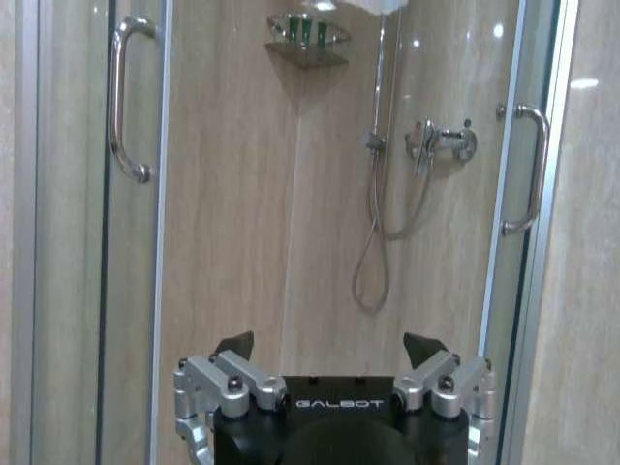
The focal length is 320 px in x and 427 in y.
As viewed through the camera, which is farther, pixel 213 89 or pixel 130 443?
pixel 213 89

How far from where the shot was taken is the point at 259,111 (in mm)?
1089

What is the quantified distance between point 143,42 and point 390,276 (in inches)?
30.61

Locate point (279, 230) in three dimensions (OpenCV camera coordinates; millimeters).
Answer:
(-123, -19, 1218)

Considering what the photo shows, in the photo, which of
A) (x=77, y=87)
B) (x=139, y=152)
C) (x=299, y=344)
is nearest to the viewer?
(x=139, y=152)

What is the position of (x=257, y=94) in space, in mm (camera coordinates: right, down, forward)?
(-184, -361, 1072)

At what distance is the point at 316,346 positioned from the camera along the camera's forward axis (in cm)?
112.3

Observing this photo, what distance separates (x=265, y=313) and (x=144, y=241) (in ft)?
2.680

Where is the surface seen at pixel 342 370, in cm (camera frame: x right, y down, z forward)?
(10.3, 33.3, 104.8)

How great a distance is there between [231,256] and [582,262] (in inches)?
36.52

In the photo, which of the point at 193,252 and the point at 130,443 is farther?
the point at 193,252

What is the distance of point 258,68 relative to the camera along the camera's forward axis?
106.2 centimetres

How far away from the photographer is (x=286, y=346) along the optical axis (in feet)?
4.029

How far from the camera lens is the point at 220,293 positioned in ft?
3.432

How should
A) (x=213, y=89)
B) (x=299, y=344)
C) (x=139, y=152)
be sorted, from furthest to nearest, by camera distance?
(x=299, y=344), (x=213, y=89), (x=139, y=152)

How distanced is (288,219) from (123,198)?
33.48 inches

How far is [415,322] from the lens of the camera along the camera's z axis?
911 millimetres

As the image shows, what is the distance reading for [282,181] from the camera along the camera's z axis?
3.949 ft

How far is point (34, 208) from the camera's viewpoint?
24.63 inches

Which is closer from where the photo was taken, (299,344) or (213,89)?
(213,89)

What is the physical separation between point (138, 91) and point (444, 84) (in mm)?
761

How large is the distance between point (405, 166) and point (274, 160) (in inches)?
18.72

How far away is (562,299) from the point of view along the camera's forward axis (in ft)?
2.181
